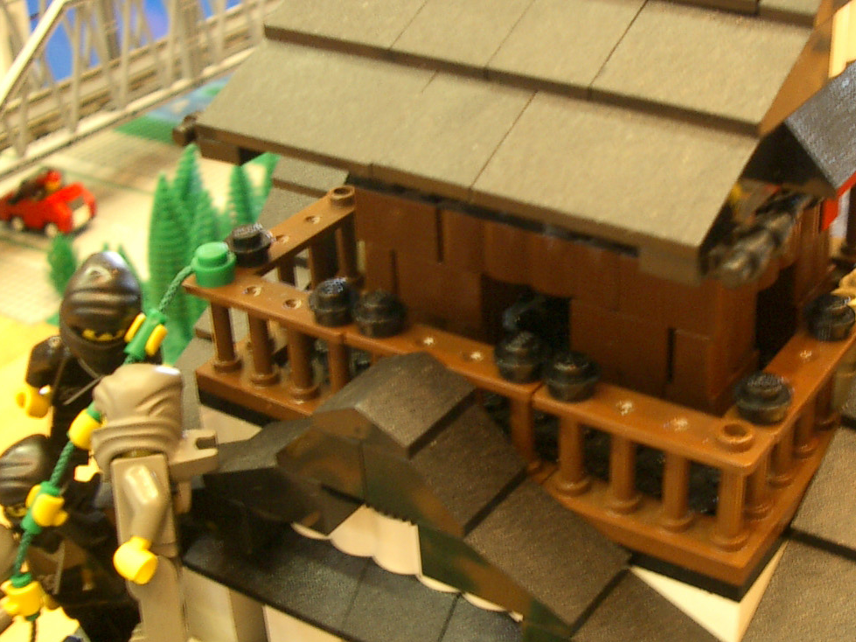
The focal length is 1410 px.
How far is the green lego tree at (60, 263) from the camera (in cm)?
93.5
